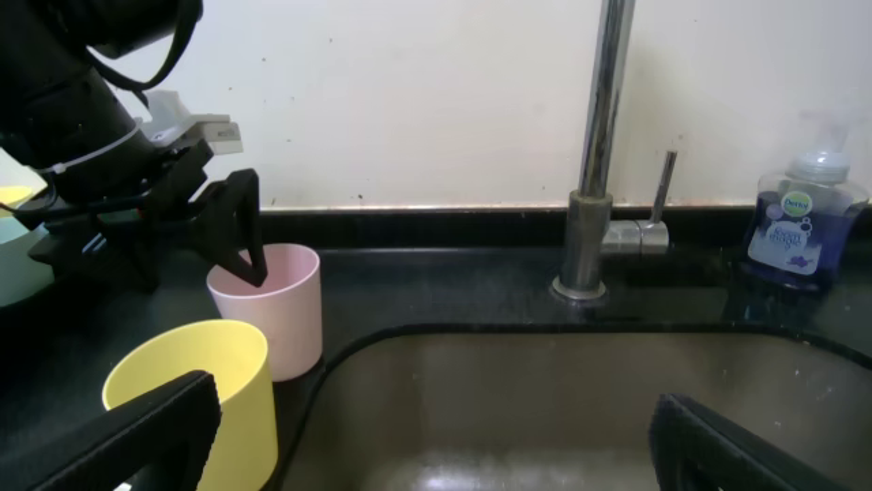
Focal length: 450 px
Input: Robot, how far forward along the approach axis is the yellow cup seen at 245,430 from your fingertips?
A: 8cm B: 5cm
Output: A: 8cm
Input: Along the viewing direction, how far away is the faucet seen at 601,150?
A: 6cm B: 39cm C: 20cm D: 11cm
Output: B: 39cm
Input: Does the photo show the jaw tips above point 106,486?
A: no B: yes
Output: B: yes
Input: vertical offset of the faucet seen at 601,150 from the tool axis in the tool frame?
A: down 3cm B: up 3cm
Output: A: down 3cm
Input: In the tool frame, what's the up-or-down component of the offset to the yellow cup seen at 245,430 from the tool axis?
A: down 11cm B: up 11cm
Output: A: down 11cm
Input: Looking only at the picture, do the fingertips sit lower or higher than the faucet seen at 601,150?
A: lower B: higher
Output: A: lower
